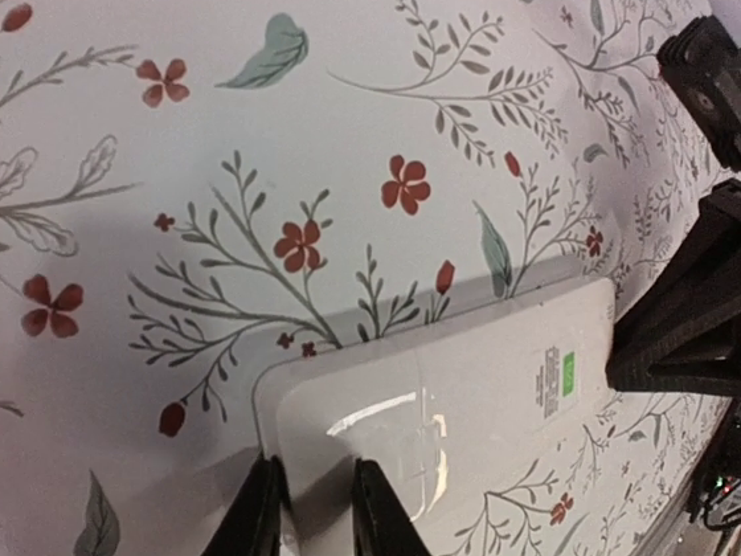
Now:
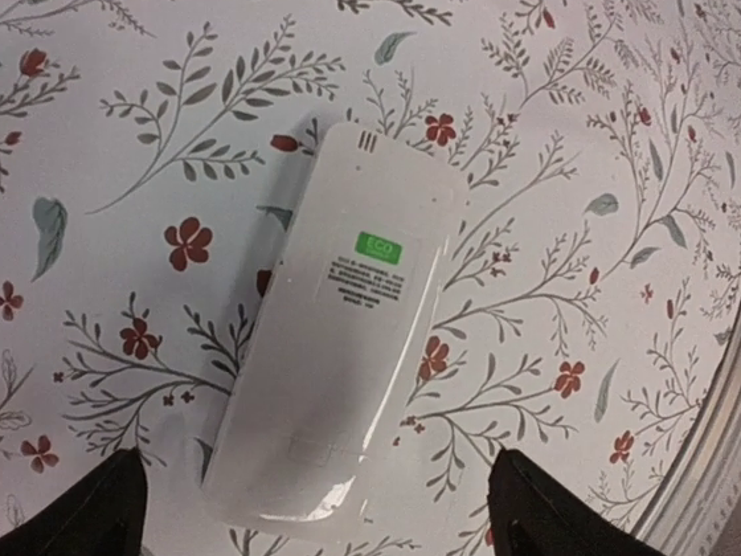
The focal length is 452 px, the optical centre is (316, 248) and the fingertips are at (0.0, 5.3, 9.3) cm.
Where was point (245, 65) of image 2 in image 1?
[513, 76]
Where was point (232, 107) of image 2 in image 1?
[492, 100]
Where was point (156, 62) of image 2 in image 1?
[454, 9]
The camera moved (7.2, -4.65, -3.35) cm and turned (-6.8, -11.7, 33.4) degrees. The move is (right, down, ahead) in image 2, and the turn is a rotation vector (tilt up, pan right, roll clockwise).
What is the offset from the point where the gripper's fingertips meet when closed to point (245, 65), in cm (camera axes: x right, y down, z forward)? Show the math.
In image 1: (513, 76)
Lens distortion: significant, but it mostly cancels in the depth
With the camera's turn undone = (513, 76) rotated by (6.8, 11.7, -33.4) degrees = (475, -131)
Shift in x = 475 − 245 = 230 px
Pixels from centre = 475 − 316 = 159 px
Depth = (focal length × move right − pixels from centre × move ahead) / shift = (452 × 7.2 − 159 × (-3.35)) / 230 = (3254.4 − (-532.65)) / 230 = 3787.05 / 230 = 16.5 cm
Right of the camera ≈ -2.7 cm
Down from the camera ≈ -7.1 cm
Offset = (right, down, depth) − fingertips = (-2.7, -7.1, 16.5) − (0.0, 5.3, 9.3) = (-2.7, -12.4, 7.2) cm
Would the fingertips close on that exact spot? no
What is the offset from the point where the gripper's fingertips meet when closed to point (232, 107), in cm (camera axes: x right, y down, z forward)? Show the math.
In image 1: (492, 100)
Lens distortion: significant, but it mostly cancels in the depth
With the camera's turn undone = (492, 100) rotated by (6.8, 11.7, -33.4) degrees = (468, -89)
Shift in x = 468 − 232 = 236 px
Pixels from centre = 468 − 316 = 152 px
Depth = (focal length × move right − pixels from centre × move ahead) / shift = (452 × 7.2 − 152 × (-3.35)) / 236 = (3254.4 − (-509.2)) / 236 = 3763.6 / 236 = 15.9 cm
Right of the camera ≈ -3.1 cm
Down from the camera ≈ -5.2 cm
Offset = (right, down, depth) − fingertips = (-3.1, -5.2, 15.9) − (0.0, 5.3, 9.3) = (-3.1, -10.5, 6.6) cm
Would the fingertips close on that exact spot? no
